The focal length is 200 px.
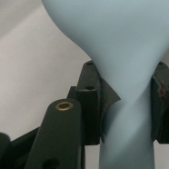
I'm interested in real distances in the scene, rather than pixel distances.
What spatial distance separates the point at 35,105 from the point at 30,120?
0.01 m

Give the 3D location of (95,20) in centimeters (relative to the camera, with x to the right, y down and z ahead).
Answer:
(0.4, -2.3, 7.1)

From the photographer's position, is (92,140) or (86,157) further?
(86,157)

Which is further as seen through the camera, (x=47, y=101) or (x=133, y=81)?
(x=47, y=101)

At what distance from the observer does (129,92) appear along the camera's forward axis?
8.7 centimetres

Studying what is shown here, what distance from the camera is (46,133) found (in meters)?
0.06

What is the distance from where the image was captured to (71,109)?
0.08 metres

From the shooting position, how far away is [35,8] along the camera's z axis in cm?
20.4

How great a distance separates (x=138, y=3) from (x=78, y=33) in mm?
25

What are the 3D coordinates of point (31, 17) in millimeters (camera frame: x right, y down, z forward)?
(-50, -64, 200)

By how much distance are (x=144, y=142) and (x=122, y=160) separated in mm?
12

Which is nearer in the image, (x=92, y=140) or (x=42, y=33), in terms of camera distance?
(x=92, y=140)

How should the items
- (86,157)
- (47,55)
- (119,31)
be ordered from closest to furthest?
1. (119,31)
2. (86,157)
3. (47,55)

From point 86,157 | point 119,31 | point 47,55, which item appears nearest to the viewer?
point 119,31

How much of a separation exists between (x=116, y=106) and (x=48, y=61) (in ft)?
0.36

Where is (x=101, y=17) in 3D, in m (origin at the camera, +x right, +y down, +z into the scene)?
(0.006, -0.024, 0.070)

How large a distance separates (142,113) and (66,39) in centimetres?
12.5

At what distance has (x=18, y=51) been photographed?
18.8 centimetres

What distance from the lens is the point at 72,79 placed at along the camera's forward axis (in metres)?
0.18

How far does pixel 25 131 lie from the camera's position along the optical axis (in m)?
0.16

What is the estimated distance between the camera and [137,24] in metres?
0.07

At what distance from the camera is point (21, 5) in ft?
0.68
